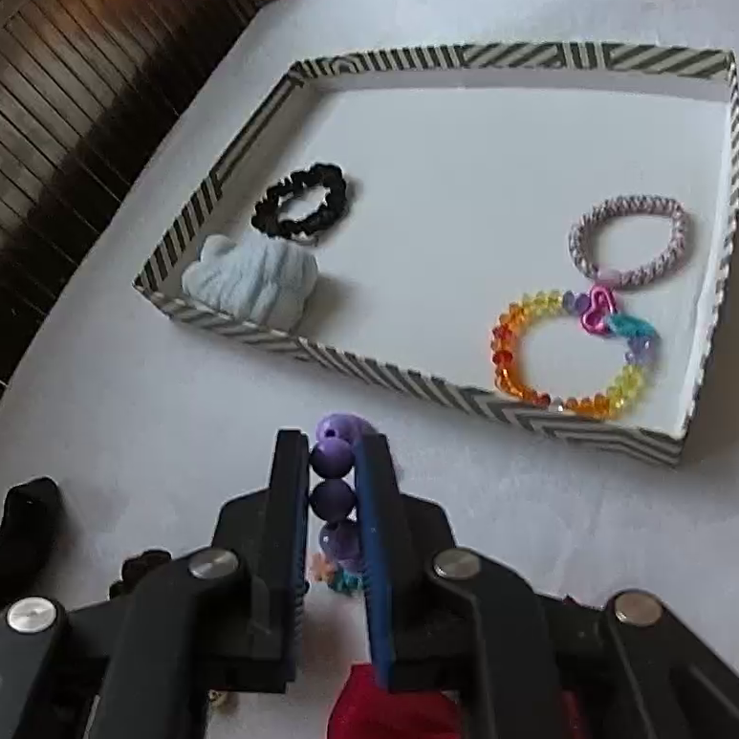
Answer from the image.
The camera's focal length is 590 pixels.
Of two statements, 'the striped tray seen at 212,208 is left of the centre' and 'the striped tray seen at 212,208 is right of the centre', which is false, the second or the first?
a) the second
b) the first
a)
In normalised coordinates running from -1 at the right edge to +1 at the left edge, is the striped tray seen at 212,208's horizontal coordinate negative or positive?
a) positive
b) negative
a)
